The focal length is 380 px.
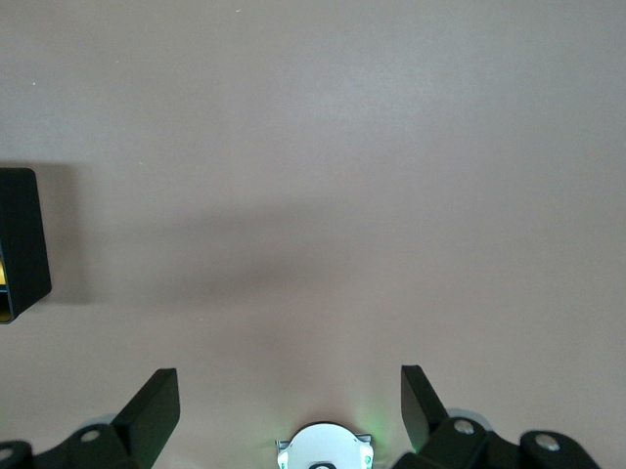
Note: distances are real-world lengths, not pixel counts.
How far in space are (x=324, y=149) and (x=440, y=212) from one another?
220 mm

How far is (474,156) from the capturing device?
0.607 metres

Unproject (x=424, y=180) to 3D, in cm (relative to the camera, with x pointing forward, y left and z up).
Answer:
(61.7, -17.7, 9.1)

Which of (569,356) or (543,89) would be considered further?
(569,356)

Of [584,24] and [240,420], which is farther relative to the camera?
[240,420]

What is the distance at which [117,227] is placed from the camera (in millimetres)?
646

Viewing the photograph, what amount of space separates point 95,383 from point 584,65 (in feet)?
3.300

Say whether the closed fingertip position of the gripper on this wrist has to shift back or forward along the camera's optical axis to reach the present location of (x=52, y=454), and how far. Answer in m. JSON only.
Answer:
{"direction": "back", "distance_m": 0.059}

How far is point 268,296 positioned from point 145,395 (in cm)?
54.8

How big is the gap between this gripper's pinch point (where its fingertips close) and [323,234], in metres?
0.484

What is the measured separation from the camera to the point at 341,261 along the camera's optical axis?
2.145 feet

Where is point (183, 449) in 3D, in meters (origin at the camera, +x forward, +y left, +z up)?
(0.758, 0.267, -0.433)

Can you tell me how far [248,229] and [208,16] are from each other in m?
0.332

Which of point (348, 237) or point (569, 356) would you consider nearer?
point (348, 237)

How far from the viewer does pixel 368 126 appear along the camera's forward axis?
1.963 feet

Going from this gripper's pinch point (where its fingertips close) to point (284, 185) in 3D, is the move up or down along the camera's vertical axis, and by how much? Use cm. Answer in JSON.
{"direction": "up", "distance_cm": 14.4}

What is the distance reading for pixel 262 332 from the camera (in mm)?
690

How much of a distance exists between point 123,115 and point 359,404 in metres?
0.658

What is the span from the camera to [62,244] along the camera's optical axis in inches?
25.74

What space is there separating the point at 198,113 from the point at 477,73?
439 mm

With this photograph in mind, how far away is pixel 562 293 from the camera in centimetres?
66.1

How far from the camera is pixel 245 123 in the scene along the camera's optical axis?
0.601 meters

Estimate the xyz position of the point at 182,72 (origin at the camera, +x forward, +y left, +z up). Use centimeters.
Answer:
(58.4, 20.7, 25.4)

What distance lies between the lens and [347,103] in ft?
1.936

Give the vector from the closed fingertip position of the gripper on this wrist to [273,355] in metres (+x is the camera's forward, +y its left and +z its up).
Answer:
(0.537, 0.067, -0.161)
